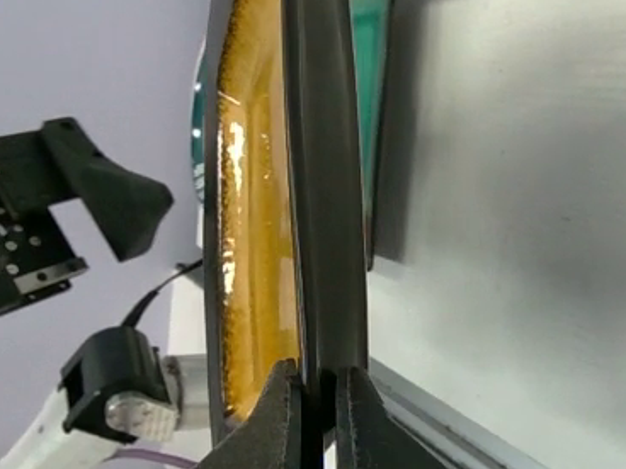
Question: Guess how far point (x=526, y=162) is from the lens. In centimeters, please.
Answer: 32.3 centimeters.

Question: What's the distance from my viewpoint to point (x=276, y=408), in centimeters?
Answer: 11.1 centimeters.

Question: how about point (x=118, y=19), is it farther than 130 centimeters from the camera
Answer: No.

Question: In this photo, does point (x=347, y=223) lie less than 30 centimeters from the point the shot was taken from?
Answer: Yes.

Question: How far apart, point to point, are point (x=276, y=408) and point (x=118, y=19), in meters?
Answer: 0.749 meters.

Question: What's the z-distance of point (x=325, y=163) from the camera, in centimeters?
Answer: 14.2 centimeters.

